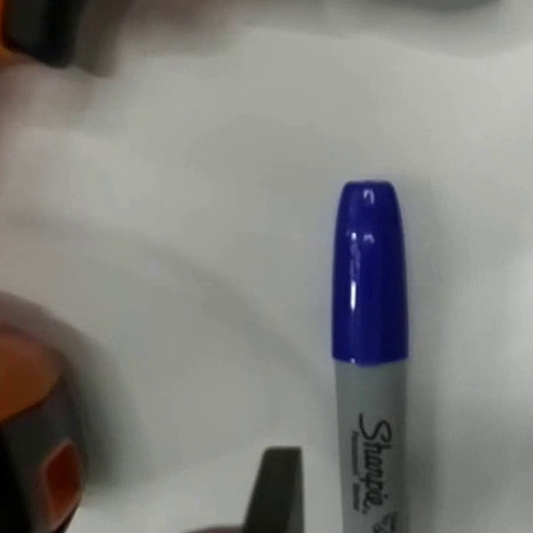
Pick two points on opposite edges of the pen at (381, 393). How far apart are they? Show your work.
True size ~ 2.0 cm
Edge pixels: (336, 393), (406, 393)
Size in pixels = 406 - 336 = 70 px
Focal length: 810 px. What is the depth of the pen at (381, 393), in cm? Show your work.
Distance from the camera = focal length * true size / size in pixels = 810 * 2.0 / 70 = 23.1 cm
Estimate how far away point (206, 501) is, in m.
0.253
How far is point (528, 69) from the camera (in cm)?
21.8
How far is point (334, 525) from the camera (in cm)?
25.8
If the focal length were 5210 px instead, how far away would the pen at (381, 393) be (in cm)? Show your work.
Distance from the camera = focal length * true size / size in pixels = 5210 * 2.0 / 70 = 148.9 cm
